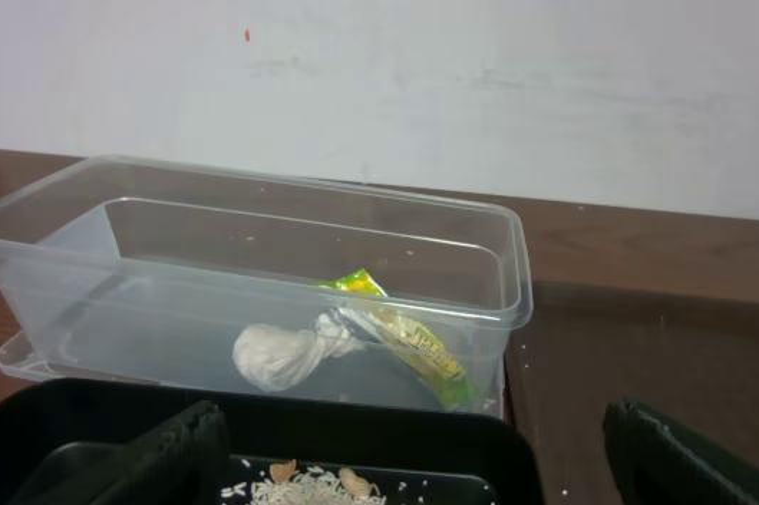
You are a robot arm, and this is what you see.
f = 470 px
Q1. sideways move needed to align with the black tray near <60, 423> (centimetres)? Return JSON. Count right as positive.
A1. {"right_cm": -19.5}

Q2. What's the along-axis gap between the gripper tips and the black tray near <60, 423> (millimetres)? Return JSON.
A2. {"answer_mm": 118}

